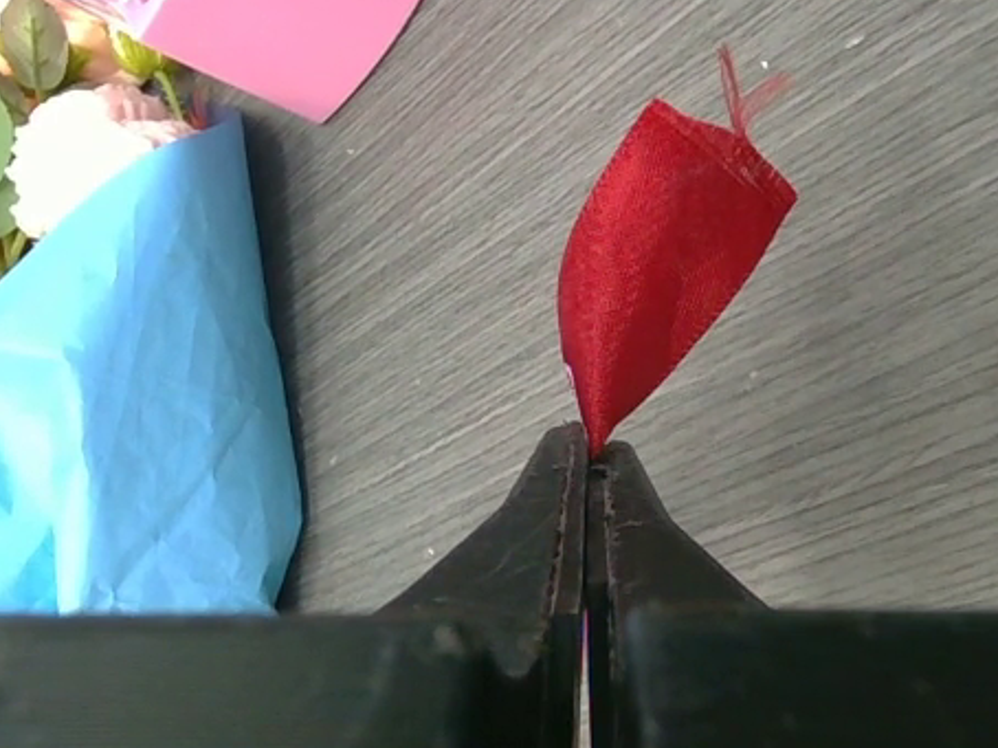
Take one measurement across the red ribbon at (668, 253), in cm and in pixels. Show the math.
Real span ≈ 2.4 cm
Endpoints: (586, 202), (733, 295)
Apparent span = √((733 - 586)² + (295 - 202)²) = 174 px
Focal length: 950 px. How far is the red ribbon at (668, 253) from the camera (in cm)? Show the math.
Depth = focal length × real span / apparent span = 950 × 2.4 / 174 = 13.1 cm
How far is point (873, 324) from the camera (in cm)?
19.8
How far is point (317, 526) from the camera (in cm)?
31.4
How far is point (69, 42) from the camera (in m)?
0.374
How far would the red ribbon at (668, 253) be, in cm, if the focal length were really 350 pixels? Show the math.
Depth = focal length × real span / apparent span = 350 × 2.4 / 174 = 4.8 cm
